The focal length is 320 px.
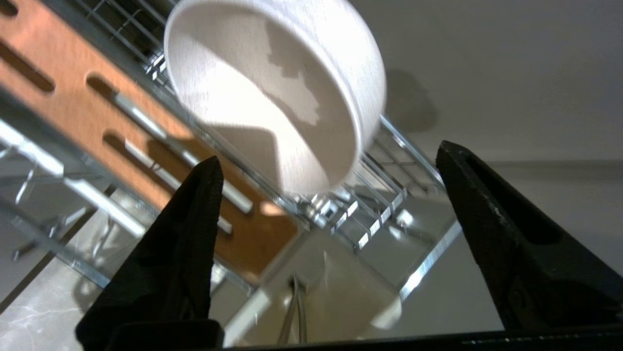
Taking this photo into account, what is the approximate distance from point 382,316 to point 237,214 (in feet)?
0.375

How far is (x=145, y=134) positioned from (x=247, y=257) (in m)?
0.085

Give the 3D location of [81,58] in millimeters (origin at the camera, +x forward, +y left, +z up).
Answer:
(158, 115, 60)

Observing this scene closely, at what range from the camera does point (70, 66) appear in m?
0.158

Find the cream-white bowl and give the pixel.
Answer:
(272, 92)

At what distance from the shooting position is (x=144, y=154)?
0.545 ft

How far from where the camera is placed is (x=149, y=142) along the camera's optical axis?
16.5 cm

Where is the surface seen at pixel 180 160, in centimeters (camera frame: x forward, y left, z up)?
(16.8, 6.9, 1.0)

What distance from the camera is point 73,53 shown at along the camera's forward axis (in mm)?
157

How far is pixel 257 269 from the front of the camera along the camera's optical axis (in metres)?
0.179

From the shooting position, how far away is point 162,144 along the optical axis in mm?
165

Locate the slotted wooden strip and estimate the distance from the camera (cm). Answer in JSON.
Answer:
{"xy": [73, 103], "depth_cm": 16.0}

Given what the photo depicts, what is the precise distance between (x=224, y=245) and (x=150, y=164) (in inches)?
2.31

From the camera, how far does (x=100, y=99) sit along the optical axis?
0.527 feet

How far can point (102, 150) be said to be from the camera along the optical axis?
0.164 metres
